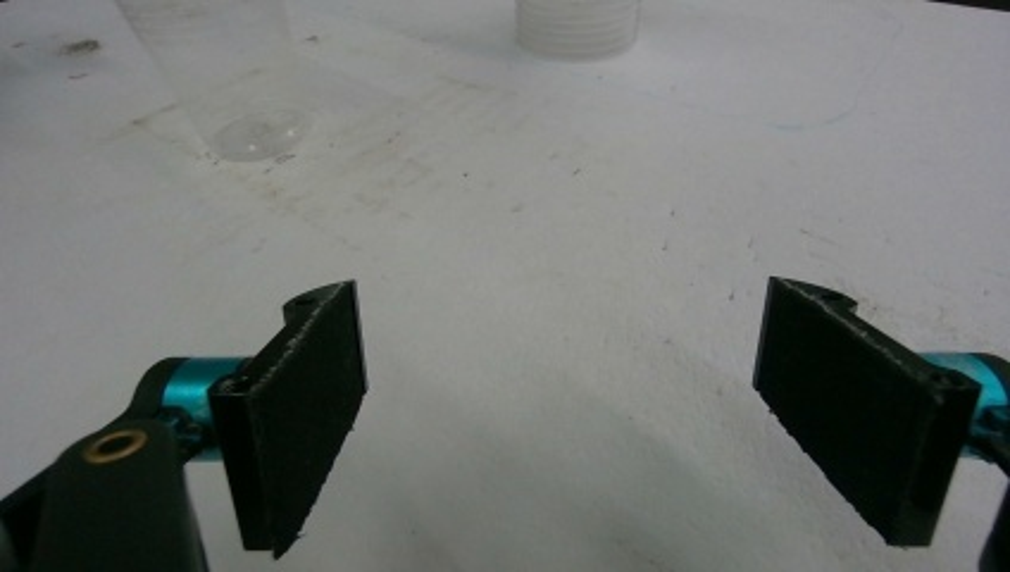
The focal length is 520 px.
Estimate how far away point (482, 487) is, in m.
0.119
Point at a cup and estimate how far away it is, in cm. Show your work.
Location: (570, 29)
Edge pixels: (518, 29), (637, 29)
Size in pixels = 637 - 518 = 119 px
Physical size ≈ 6.6 cm
Depth = focal length * physical size / size in pixels = 520 * 6.6 / 119 = 28.8 cm
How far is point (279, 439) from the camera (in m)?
0.066
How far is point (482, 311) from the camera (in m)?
0.157
